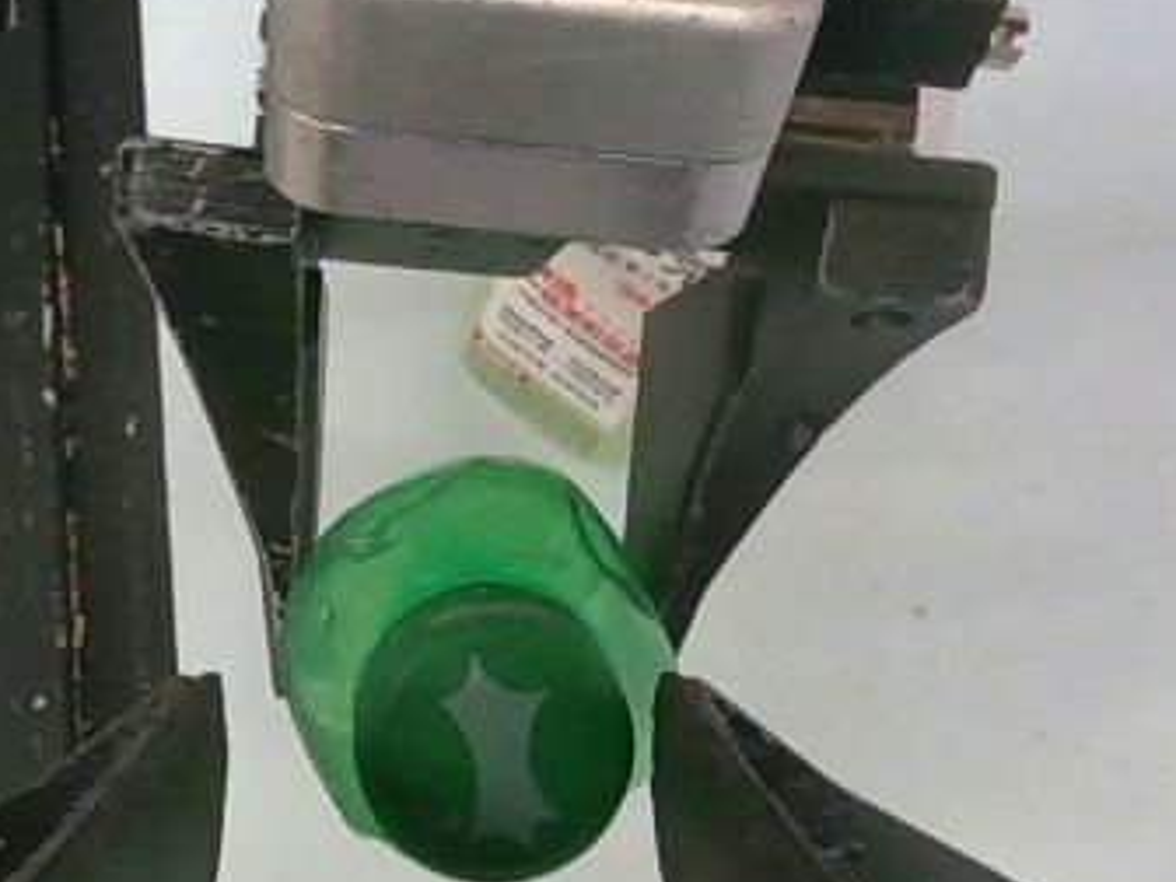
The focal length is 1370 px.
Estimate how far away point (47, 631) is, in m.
0.41
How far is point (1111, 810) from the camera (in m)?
0.46
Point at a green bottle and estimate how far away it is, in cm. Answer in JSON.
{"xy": [474, 638], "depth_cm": 14.5}
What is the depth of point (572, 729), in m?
0.14
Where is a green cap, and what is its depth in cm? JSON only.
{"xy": [495, 743], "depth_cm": 14.5}
